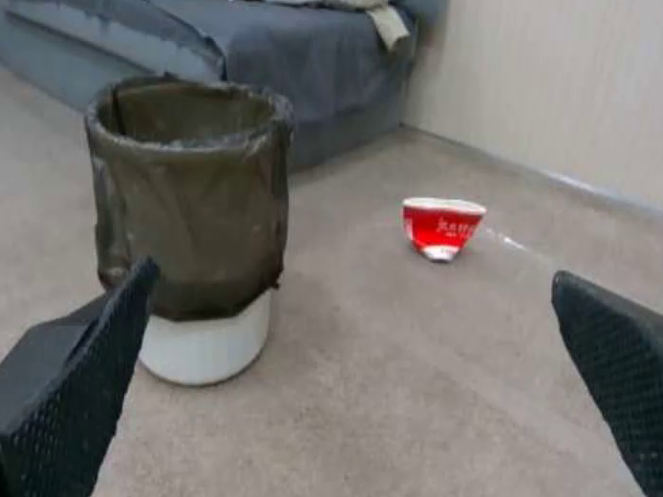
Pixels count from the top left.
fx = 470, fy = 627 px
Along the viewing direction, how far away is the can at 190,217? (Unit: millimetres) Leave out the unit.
519
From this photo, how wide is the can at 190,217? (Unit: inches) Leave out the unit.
9.3
